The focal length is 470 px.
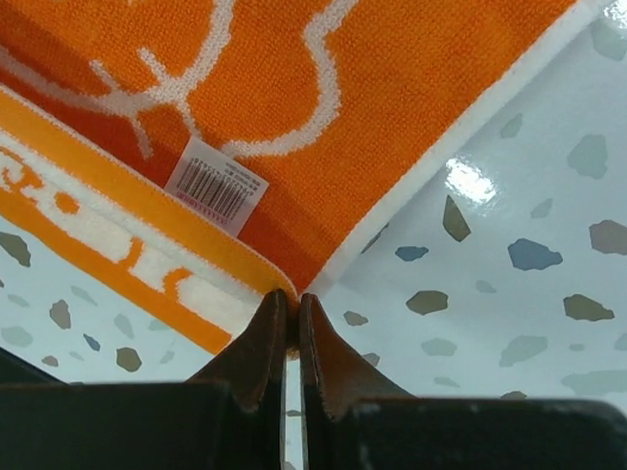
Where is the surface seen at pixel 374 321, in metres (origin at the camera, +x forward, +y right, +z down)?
(0.196, 0.025, 0.036)

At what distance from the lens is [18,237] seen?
207 mm

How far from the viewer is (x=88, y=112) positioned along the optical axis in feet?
0.51

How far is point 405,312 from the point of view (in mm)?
190

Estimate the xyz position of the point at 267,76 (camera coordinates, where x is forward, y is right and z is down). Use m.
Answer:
(0.144, -0.014, -0.048)

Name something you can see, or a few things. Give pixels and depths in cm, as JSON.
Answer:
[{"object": "orange towel", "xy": [267, 63], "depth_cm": 14.1}]

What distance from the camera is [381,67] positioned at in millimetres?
138

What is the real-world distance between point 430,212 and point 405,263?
2.3 cm

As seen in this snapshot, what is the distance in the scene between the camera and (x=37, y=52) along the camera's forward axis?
149 millimetres

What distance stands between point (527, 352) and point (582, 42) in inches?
4.65

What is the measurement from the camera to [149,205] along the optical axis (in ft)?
0.48

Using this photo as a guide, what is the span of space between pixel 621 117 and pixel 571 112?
0.045ft

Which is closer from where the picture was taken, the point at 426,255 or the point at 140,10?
the point at 140,10

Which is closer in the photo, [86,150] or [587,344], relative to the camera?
[86,150]

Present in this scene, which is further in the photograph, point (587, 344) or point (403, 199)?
point (587, 344)

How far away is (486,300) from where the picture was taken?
0.593 ft

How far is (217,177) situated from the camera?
0.16 meters

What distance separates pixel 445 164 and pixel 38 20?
13.7cm
